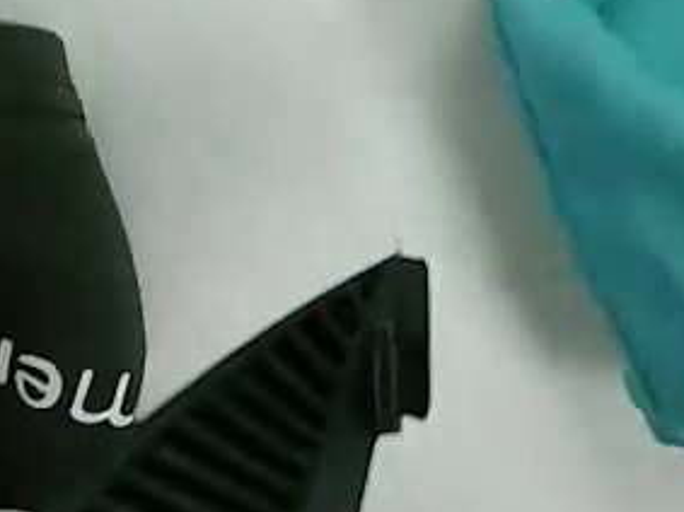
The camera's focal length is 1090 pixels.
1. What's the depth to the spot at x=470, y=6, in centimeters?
approximately 22 cm
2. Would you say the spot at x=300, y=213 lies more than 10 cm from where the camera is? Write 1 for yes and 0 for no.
1
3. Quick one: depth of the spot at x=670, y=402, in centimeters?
approximately 20 cm
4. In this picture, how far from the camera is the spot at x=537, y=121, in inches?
approximately 8 in
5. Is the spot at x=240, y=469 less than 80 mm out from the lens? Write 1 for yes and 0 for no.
0
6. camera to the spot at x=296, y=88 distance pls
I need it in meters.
approximately 0.24 m
